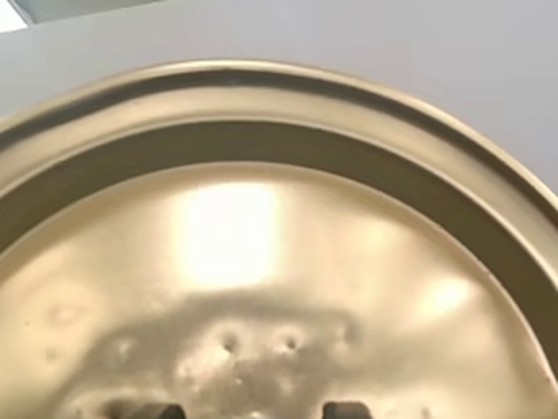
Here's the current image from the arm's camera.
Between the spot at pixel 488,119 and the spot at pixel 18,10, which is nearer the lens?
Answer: spot at pixel 488,119
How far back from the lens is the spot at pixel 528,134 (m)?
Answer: 0.42
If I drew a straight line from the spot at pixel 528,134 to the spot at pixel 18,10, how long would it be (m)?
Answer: 2.80
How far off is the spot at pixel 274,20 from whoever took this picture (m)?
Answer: 0.47
